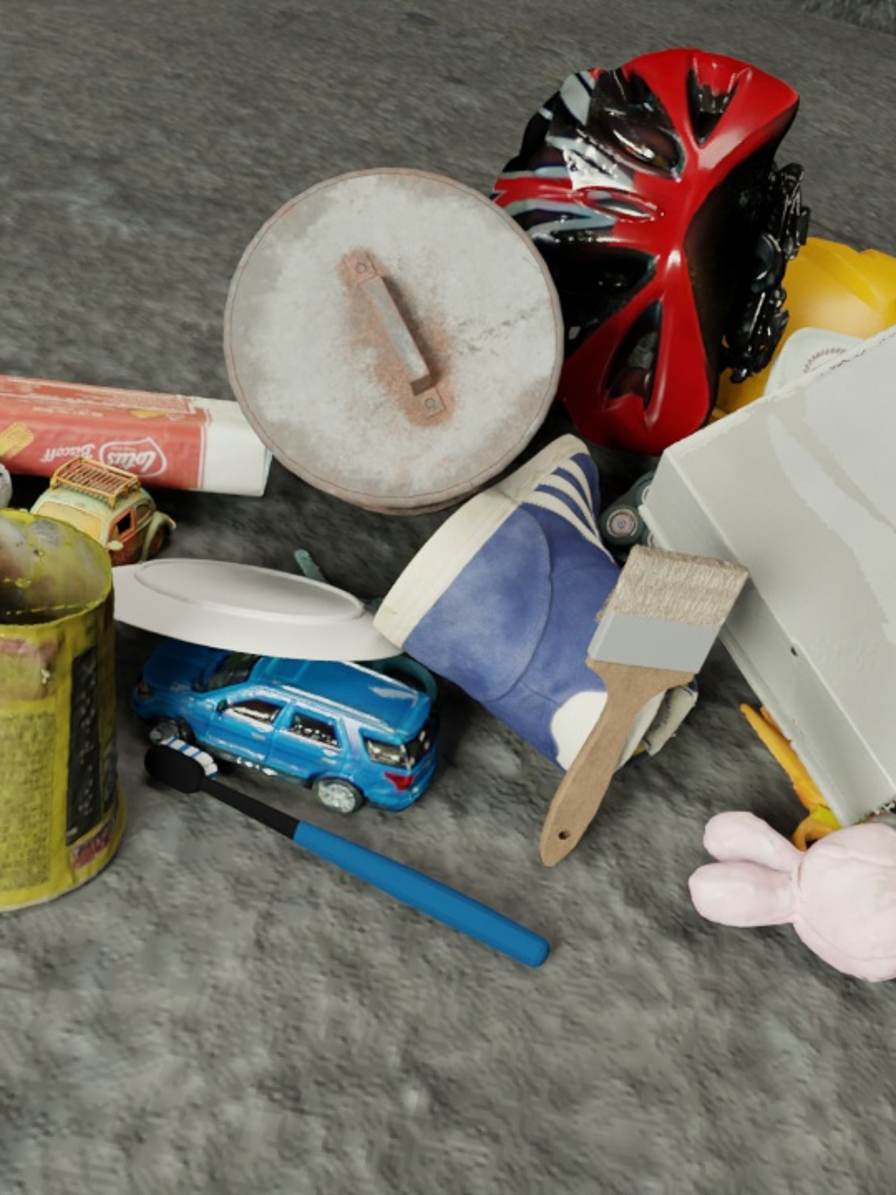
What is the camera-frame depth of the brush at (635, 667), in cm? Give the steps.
Edges: (694, 556), (541, 860)
True size across the view ≈ 12.3 cm
Size in the image = √((694 − 541)² + (860 − 556)²) = 340 px
Focal length ≈ 1520 px
Depth = focal length × true size / size in the image = 1520 × 12.3 / 340 = 55.0 cm
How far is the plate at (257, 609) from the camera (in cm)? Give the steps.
Edges: (114, 603), (399, 647)
True size across the view ≈ 11.6 cm
Size in the image = √((399 − 114)² + (647 − 603)²) = 288 px
Depth = focal length × true size / size in the image = 1520 × 11.6 / 288 = 61.2 cm
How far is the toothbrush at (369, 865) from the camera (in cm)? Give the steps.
Edges: (147, 750), (548, 950)
True size across the view ≈ 16.2 cm
Size in the image = √((548 − 147)² + (950 − 750)²) = 448 px
Depth = focal length × true size / size in the image = 1520 × 16.2 / 448 = 55.0 cm
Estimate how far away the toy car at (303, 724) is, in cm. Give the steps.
Edges: (130, 707), (439, 728)
True size across the view ≈ 12.0 cm
Size in the image = √((439 − 130)² + (728 − 707)²) = 310 px
Depth = focal length × true size / size in the image = 1520 × 12.0 / 310 = 58.8 cm
